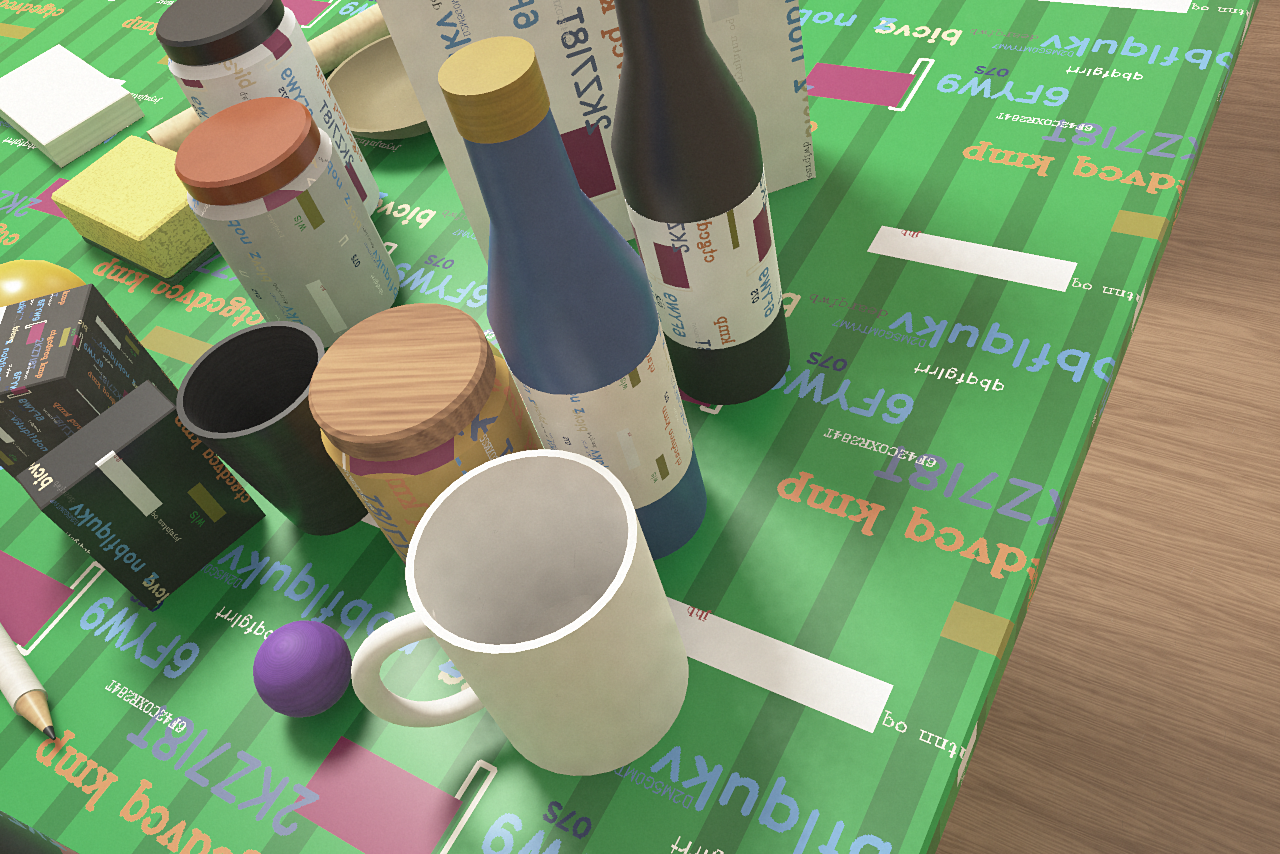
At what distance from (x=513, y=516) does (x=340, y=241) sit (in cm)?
22.7

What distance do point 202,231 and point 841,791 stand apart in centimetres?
51.7

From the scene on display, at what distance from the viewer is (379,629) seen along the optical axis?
0.374 m

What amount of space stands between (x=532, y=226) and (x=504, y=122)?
0.039 m

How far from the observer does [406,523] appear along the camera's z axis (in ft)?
1.408

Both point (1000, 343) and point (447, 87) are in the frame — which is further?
point (1000, 343)

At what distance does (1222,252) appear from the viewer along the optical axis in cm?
175.3

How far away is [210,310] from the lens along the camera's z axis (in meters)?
0.654

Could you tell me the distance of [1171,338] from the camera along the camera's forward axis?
1.665 meters

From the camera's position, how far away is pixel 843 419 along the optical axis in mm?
502

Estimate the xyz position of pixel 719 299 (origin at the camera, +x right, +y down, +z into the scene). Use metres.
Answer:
(0.035, -0.055, 0.468)

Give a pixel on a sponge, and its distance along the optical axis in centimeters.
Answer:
(137,211), 66.5 centimeters

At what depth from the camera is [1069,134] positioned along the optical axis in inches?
23.42

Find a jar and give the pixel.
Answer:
(415, 410)

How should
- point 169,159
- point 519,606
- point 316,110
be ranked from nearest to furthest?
1. point 519,606
2. point 316,110
3. point 169,159

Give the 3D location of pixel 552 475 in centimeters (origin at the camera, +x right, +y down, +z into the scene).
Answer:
(-3.2, 1.8, 39.9)

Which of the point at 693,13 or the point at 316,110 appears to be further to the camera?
the point at 316,110

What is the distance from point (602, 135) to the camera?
0.560m

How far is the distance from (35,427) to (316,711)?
0.205 m
